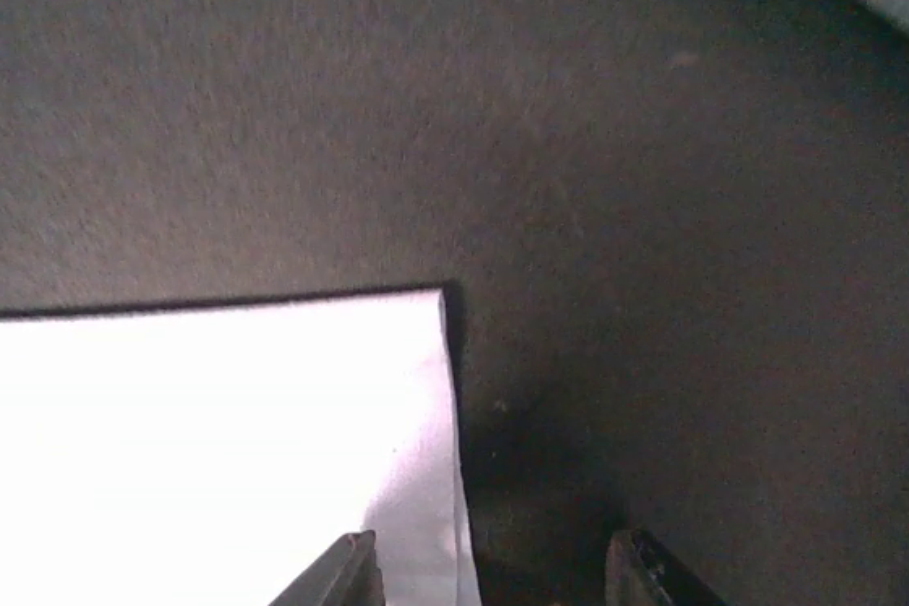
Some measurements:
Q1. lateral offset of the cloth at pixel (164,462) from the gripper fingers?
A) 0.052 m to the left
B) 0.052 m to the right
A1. A

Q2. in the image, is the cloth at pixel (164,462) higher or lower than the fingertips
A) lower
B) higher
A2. B

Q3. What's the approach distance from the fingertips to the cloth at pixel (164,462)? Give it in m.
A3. 0.009 m

